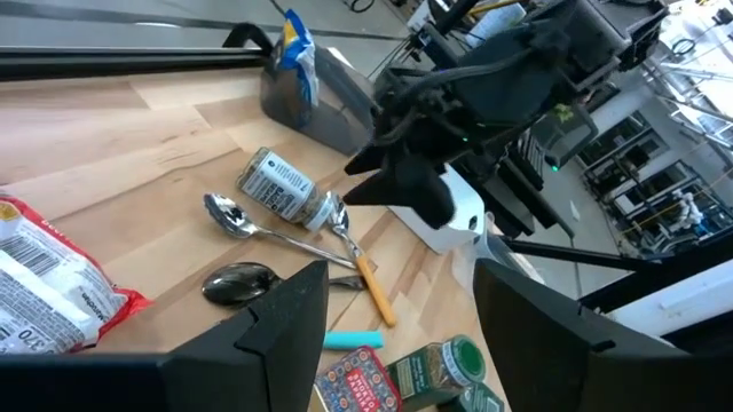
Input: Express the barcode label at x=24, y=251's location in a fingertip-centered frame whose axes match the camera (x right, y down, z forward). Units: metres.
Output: (-0.222, 0.007, 0.116)
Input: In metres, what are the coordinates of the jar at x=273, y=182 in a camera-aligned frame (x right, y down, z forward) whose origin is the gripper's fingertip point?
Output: (-0.117, -0.049, 0.300)
